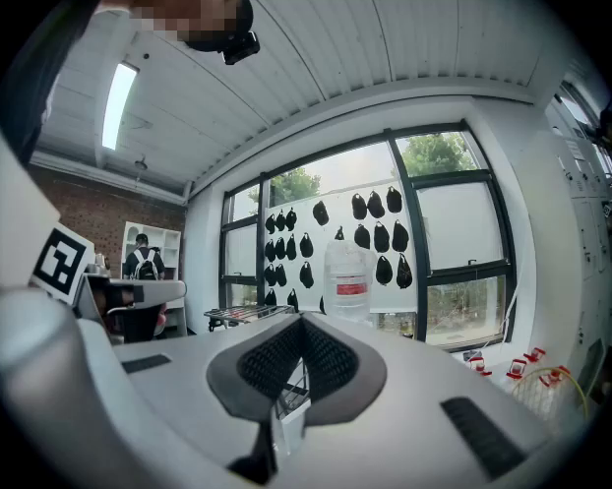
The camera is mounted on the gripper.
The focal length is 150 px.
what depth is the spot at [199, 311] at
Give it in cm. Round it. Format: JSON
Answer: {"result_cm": 194}
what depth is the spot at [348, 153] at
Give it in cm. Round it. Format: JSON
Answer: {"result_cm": 146}
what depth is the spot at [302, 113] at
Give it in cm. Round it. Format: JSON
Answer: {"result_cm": 126}
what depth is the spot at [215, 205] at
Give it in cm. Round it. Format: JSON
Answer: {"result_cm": 218}
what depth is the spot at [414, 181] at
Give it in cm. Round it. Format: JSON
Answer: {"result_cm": 105}
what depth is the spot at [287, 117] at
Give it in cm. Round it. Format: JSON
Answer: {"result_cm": 136}
